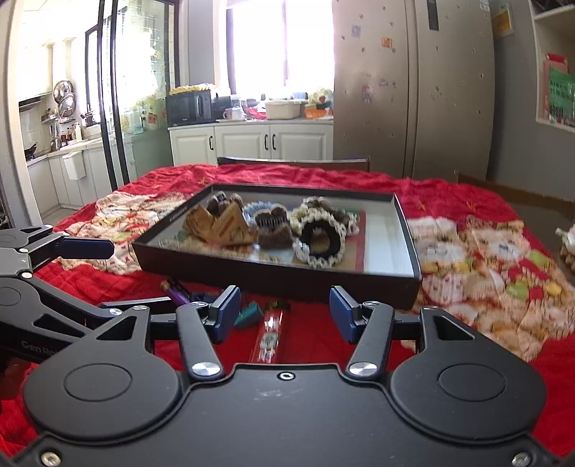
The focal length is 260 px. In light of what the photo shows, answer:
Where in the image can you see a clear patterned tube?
[270,334]

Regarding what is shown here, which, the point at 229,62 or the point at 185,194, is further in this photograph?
the point at 229,62

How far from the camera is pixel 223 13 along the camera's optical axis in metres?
1.82

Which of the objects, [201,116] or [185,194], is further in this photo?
[201,116]

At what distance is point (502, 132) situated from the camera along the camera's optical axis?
1039 mm

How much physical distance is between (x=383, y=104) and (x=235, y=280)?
128.8 centimetres

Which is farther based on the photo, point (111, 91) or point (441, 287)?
point (111, 91)

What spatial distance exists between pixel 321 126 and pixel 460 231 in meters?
1.49

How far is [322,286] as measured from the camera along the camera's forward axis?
240 mm

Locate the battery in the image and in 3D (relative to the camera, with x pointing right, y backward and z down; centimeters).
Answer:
(176, 292), at (-11.3, -25.5, 6.9)

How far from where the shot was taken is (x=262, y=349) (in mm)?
193

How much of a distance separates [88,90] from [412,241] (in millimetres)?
4092

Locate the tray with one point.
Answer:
(410, 251)

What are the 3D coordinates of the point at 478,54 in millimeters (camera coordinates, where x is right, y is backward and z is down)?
(1020, -911, -908)

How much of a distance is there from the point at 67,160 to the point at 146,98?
129.4cm

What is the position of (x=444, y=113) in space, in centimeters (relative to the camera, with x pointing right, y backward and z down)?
(82.3, -112.7, -58.6)

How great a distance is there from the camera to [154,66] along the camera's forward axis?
1.86m

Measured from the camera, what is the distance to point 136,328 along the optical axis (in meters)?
0.07

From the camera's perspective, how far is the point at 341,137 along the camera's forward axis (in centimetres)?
135.8

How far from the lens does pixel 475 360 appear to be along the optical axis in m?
0.05
